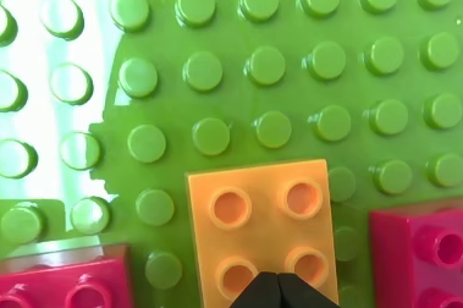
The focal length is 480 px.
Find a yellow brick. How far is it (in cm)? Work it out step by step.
Location: (260, 235)
Edges: (196, 250), (331, 235)
Size in the image = sqrt((331 - 196)^2 + (250 - 235)^2) = 136 px
Physical size: about 3.2 cm
Distance = focal length * physical size / size in the image = 480 * 3.2 / 136 = 11.3 cm
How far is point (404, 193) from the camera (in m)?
0.135
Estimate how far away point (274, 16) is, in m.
0.124
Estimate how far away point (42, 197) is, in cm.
12.0
